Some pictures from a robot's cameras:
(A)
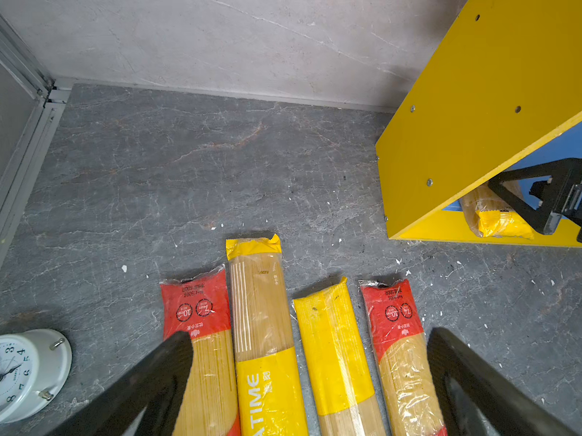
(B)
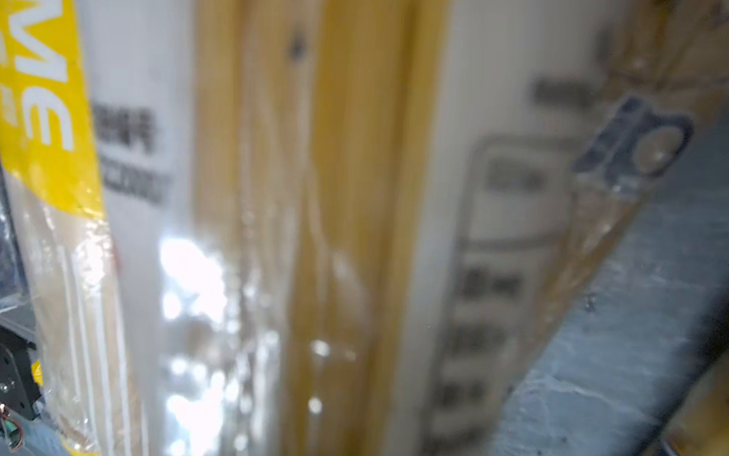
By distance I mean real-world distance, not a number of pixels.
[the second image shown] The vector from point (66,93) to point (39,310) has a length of 0.078 m.
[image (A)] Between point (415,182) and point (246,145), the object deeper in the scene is point (246,145).
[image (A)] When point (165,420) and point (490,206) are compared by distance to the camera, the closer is point (165,420).
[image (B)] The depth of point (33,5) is 0.070 m.
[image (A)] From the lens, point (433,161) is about 0.321 m away.
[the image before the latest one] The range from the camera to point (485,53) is 0.240 m.
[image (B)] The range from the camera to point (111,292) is 0.098 m.
